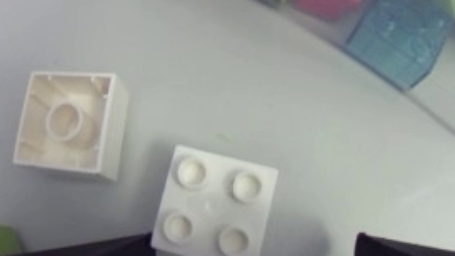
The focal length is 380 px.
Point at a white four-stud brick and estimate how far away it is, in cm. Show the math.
Pixel: (217, 206)
Edges: (163, 196), (268, 222)
Apparent size = sqrt((268 - 163)^2 + (222 - 196)^2) = 108 px
Real size: about 3.1 cm
Distance = focal length * real size / apparent size = 380 * 3.1 / 108 = 10.9 cm
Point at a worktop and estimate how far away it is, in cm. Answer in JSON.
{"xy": [442, 223], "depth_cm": 13.1}
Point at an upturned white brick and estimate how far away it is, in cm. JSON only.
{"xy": [70, 123], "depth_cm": 10.8}
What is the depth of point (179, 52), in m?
0.138
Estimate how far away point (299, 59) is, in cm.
14.1
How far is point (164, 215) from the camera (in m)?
0.105
